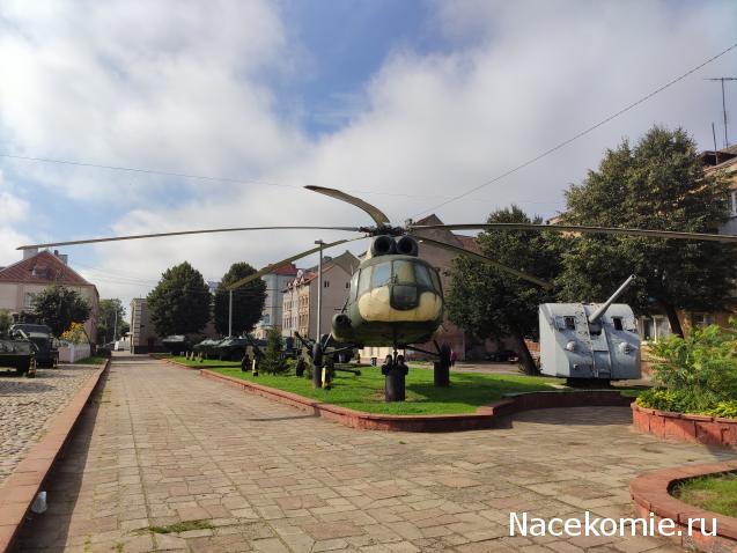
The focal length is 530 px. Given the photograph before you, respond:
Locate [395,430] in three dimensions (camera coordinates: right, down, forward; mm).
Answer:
(440, 2556, 8757)

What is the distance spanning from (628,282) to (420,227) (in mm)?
6756

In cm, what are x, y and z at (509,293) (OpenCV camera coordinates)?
(731, 87, 2743)

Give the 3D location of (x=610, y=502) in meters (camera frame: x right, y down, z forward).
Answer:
(2.20, 2.06, 4.81)

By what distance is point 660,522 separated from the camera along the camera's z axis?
4029 millimetres

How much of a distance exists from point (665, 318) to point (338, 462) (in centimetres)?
2295

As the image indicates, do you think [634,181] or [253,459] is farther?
[634,181]

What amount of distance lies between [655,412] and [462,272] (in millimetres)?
21060

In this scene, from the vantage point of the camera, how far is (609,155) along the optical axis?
21.7 m

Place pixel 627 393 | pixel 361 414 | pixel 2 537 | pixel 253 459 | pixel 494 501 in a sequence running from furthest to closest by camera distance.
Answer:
pixel 627 393 > pixel 361 414 > pixel 253 459 > pixel 494 501 > pixel 2 537

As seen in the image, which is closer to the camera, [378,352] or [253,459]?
[253,459]

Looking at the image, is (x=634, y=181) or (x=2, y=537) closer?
(x=2, y=537)

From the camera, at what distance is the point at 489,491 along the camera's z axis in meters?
5.19

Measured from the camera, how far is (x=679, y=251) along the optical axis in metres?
18.5

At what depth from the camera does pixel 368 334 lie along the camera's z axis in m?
11.1

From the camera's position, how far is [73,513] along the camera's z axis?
182 inches

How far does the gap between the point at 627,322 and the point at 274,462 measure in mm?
12370

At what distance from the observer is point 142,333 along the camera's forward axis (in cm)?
7710

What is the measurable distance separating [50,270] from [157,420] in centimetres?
6054

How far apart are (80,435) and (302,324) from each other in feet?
198

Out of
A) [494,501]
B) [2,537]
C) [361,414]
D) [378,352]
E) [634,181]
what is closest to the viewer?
[2,537]

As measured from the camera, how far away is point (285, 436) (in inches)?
324

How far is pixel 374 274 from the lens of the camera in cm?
1034
